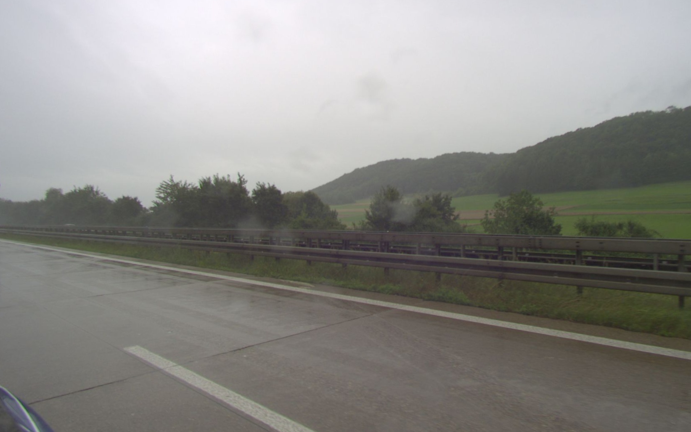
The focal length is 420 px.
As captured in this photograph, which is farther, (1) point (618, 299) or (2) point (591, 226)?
(2) point (591, 226)

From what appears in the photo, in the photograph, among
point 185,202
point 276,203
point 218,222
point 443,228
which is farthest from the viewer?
point 185,202

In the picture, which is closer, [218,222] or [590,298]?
[590,298]

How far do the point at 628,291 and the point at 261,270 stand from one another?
8597 mm

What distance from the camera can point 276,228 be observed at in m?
52.6

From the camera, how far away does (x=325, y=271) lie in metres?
10.6

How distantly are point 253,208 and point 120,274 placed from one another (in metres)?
42.4

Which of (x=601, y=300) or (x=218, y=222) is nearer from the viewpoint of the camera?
(x=601, y=300)

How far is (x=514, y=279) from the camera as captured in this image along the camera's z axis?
22.7ft

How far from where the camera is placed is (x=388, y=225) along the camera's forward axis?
130 feet

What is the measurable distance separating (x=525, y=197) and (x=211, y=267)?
176 feet

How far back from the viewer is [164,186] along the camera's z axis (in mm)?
69781

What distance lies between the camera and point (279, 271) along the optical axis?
11563 mm

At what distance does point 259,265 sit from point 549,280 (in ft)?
25.6

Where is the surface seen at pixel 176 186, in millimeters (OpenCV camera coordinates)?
(-27386, -4597, 69513)

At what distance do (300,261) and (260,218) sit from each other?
144 ft

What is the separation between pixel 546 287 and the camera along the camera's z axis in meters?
6.57

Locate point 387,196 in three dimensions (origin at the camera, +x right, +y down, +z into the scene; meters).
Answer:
(4.24, -1.94, 41.89)

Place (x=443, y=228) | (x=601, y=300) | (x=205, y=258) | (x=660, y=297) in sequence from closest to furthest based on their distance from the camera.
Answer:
(x=660, y=297)
(x=601, y=300)
(x=205, y=258)
(x=443, y=228)

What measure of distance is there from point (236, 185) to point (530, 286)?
184 feet

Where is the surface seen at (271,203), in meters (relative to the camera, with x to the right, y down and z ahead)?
(-9.23, -1.51, 52.92)

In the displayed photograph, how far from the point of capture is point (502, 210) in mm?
59565

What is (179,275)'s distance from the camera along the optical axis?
12498 mm
